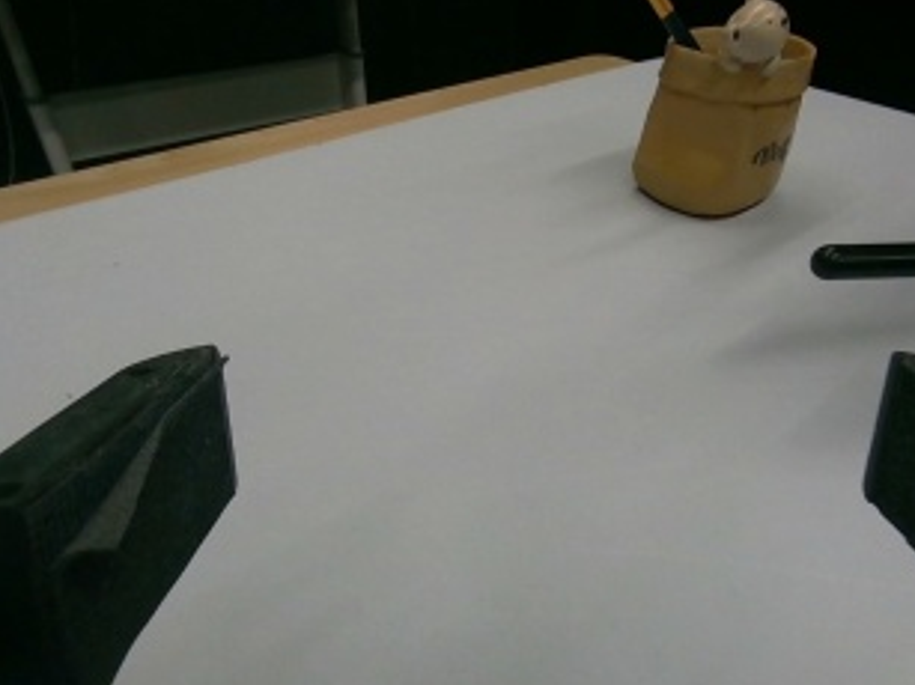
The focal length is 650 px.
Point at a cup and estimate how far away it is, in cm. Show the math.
Position in the image: (716, 135)
Endpoints: (654, 99), (791, 139)
Apparent size = √((791 − 654)² + (139 − 99)²) = 143 px
True size ≈ 7.3 cm
Depth = focal length × true size ÷ apparent size = 650 × 7.3 ÷ 143 = 33.2 cm
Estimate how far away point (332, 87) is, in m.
1.72
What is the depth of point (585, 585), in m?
0.17
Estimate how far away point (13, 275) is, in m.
0.28
